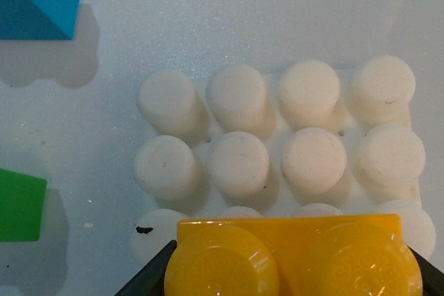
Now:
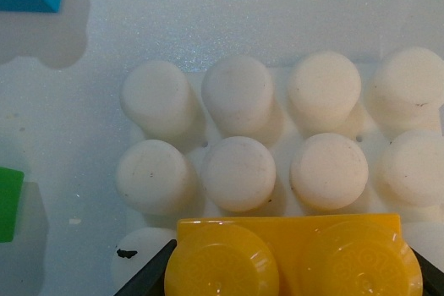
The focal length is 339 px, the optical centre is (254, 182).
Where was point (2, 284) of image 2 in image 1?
[29, 279]
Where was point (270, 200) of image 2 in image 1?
[265, 187]
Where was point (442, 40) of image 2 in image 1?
[407, 48]
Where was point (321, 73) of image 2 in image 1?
[305, 77]
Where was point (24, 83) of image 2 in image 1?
[45, 100]
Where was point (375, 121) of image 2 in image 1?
[353, 116]
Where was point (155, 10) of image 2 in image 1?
[158, 34]
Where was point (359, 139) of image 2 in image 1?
[340, 133]
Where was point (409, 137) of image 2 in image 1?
[381, 126]
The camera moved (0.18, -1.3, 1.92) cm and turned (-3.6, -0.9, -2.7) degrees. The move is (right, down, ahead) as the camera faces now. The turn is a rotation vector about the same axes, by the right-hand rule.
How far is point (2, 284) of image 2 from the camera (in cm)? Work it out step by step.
Match in image 1: (29, 279)
Lens distortion: small
Corrected for the turn = (29, 279) rotated by (3.6, 0.9, 2.7) degrees = (36, 245)
Disparity in y = 245 − 284 = -39 px
Pixels from centre = 245 − 182 = 63 px
Depth = (focal length × move down − pixels from centre × move ahead) / disparity = (339 × (-1.3) − 63 × 1.92) / (-39) = (-440.7 − 120.96) / (-39) = -561.66 / (-39) = 14.4 cm
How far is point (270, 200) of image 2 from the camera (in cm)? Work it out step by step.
Match in image 1: (265, 187)
Lens distortion: small
Corrected for the turn = (265, 187) rotated by (3.6, 0.9, 2.7) degrees = (271, 166)
Disparity in y = 166 − 200 = -34 px
Pixels from centre = 166 − 182 = -16 px
Depth = (focal length × move down − pixels from centre × move ahead) / disparity = (339 × (-1.3) − (-16) × 1.92) / (-34) = (-440.7 − (-30.72)) / (-34) = -409.98 / (-34) = 12.1 cm
